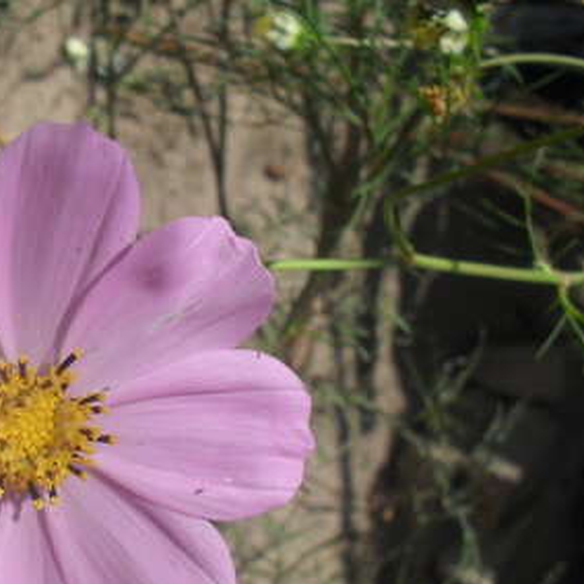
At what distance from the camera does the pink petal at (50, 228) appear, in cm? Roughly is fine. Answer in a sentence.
The pink petal at (50, 228) lies at roughly 16 cm from the camera.
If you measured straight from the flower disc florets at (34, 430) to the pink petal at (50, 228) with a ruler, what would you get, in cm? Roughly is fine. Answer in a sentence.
The actual distance between the flower disc florets at (34, 430) and the pink petal at (50, 228) is close to 3 cm.
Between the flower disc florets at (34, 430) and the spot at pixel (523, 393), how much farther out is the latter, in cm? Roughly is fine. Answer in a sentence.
From the camera, the spot at pixel (523, 393) is more distant than the flower disc florets at (34, 430) by 10 cm.
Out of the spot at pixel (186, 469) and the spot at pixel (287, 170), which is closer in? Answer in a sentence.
For the spot at pixel (186, 469) versus the spot at pixel (287, 170), closer to the camera is the spot at pixel (186, 469).
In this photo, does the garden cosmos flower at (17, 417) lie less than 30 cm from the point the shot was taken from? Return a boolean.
true
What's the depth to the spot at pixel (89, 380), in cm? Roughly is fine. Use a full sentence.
The distance from the camera to the spot at pixel (89, 380) comes out to 18 cm.
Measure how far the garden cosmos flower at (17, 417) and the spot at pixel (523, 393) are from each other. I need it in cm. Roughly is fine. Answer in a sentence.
Between the garden cosmos flower at (17, 417) and the spot at pixel (523, 393), the distance is 14 cm.
